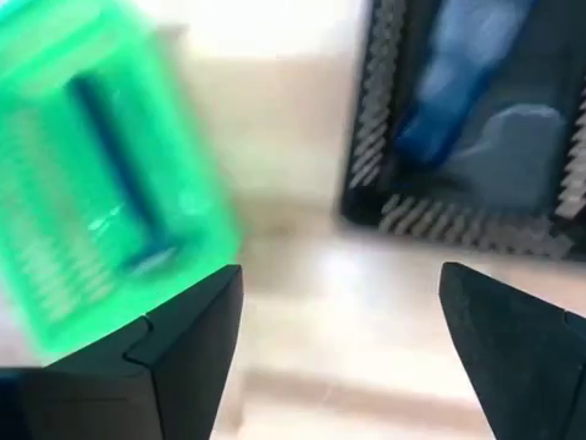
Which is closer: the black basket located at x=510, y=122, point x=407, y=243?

The black basket located at x=510, y=122 is in front.

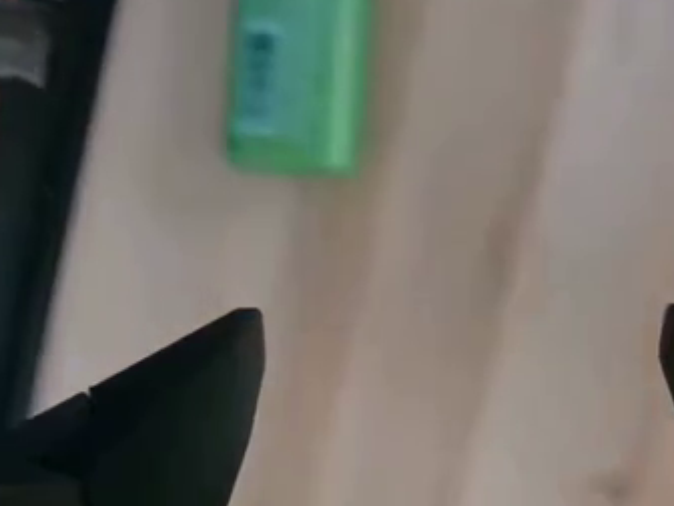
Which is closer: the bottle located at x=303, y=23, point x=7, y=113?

The bottle located at x=303, y=23 is in front.

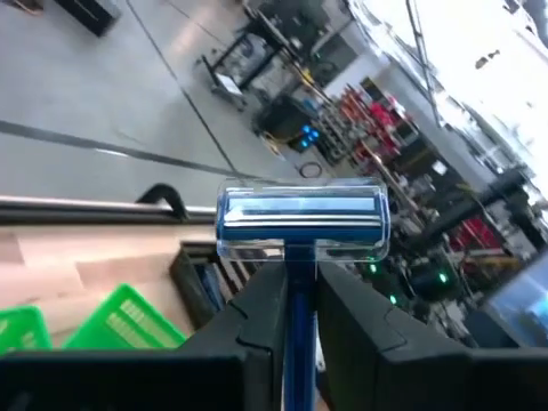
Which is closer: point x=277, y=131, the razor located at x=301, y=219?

The razor located at x=301, y=219 is in front.

